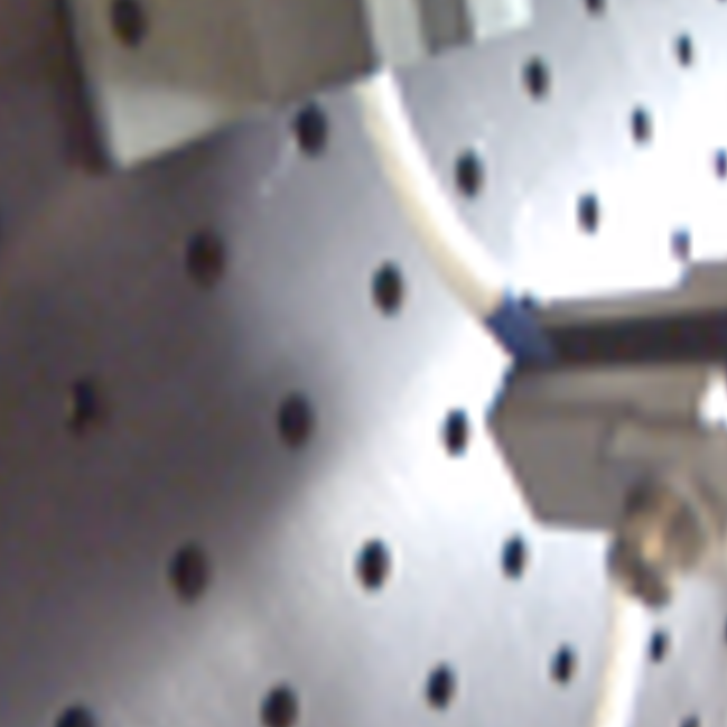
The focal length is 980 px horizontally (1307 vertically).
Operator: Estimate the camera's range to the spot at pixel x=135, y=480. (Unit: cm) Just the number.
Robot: 13.4
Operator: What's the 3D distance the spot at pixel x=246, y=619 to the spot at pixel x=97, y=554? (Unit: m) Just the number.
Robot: 0.026
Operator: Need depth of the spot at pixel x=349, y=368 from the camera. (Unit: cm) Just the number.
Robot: 15.6
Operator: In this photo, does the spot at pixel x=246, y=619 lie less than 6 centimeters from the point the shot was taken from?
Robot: no
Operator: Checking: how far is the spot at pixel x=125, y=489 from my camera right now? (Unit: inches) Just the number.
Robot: 5.2
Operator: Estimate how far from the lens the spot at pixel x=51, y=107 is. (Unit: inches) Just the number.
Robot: 4.9
